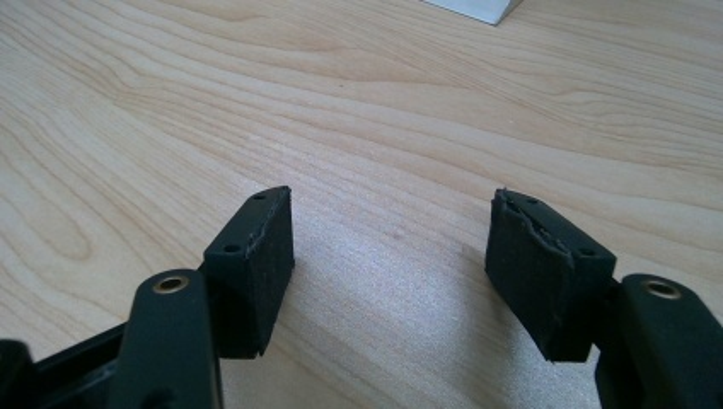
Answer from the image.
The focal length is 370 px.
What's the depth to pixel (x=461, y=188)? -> About 4.9 inches.
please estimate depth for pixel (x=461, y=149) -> About 5.3 inches.
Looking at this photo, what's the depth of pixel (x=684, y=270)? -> About 4.2 inches.
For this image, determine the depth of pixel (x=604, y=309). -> About 2.6 inches.
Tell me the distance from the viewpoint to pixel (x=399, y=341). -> About 3.7 inches.
